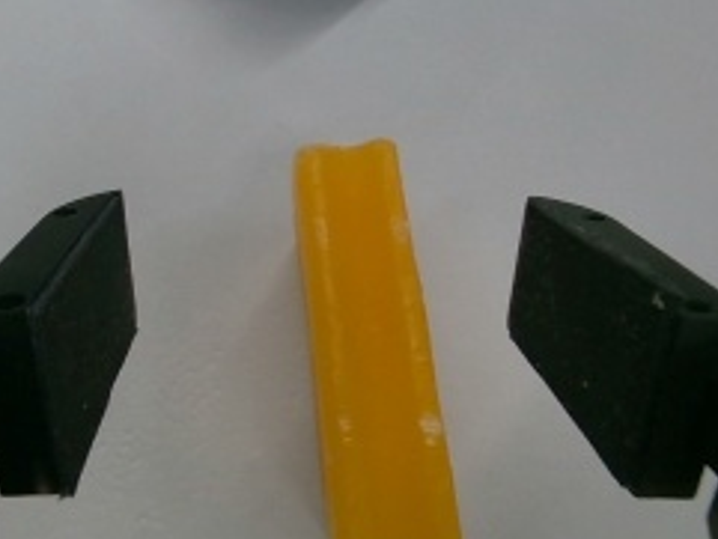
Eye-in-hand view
Q1. Is pixel <451, 61> farther from the camera than the block at <379, 352>, or is it the other way around?
A1. pixel <451, 61>

